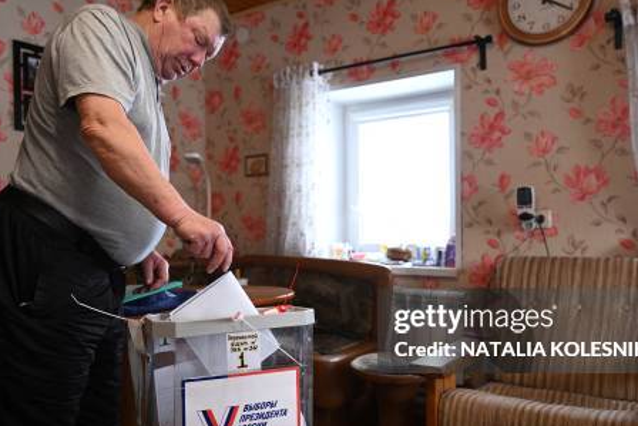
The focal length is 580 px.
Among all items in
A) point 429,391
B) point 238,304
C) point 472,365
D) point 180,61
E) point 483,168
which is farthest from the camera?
point 483,168

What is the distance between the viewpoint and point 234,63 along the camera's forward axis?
12.4 feet

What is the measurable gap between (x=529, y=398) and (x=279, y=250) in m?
1.69

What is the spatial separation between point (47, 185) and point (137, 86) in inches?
10.5

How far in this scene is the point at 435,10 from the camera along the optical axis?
3007 mm

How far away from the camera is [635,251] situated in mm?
2477

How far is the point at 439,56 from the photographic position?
2989 millimetres

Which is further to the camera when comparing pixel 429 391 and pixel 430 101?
pixel 430 101

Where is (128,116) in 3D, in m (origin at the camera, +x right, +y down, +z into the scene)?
(-0.36, -0.18, 1.09)

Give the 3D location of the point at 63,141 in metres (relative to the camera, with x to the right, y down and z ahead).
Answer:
(-0.50, -0.14, 1.12)

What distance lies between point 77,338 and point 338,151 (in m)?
2.68

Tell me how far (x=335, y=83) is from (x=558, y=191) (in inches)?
54.4

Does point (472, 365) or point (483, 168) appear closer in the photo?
point (472, 365)

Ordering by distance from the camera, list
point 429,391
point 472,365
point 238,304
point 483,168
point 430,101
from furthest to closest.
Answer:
point 430,101
point 483,168
point 472,365
point 429,391
point 238,304

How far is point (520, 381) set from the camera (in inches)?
86.4

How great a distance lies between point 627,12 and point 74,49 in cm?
229

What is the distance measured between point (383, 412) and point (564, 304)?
0.85 metres

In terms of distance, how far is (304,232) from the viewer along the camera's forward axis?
3.25 metres

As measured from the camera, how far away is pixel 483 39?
9.31 feet

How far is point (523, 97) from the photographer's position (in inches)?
108

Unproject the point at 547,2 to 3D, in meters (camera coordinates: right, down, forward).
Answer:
(1.03, -0.95, 2.69)

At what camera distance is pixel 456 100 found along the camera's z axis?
116 inches

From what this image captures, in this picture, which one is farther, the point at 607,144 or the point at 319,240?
the point at 319,240
